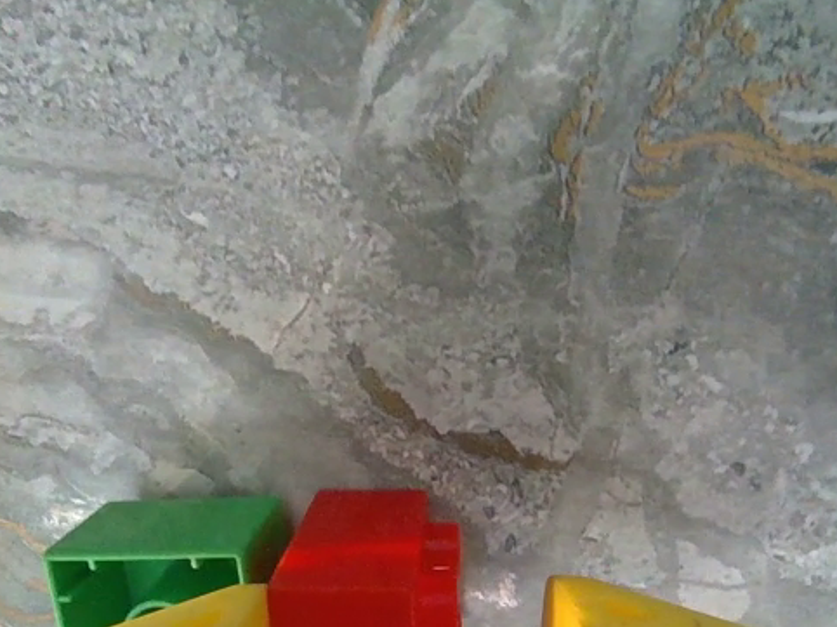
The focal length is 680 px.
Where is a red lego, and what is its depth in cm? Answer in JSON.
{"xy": [358, 626], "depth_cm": 8.7}
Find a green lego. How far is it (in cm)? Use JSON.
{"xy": [158, 556], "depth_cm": 10.0}
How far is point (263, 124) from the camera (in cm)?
10.5
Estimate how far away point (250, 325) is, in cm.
11.3
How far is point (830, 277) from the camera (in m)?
0.10
